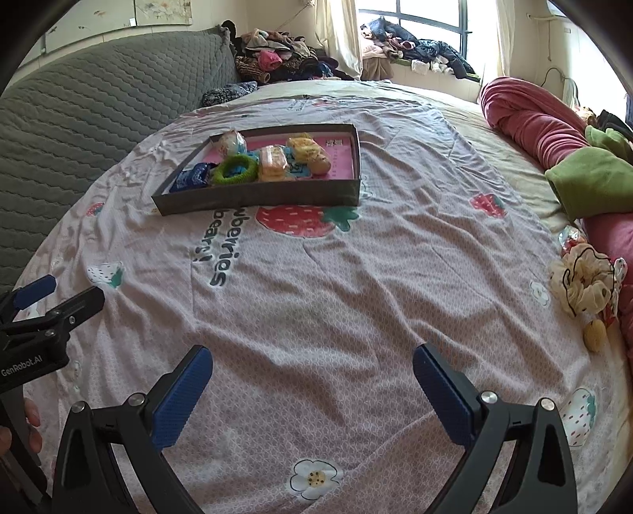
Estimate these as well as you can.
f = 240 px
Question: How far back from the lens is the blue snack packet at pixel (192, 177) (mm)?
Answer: 313

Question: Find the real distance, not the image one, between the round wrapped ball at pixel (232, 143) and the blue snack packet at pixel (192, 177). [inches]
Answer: 3.3

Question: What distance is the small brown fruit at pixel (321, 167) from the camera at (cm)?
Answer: 30.2

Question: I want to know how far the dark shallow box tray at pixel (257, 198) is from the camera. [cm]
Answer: 27.9

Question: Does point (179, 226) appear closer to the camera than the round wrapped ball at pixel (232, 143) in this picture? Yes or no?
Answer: Yes.

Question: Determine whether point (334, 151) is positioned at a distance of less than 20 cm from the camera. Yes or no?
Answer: No.

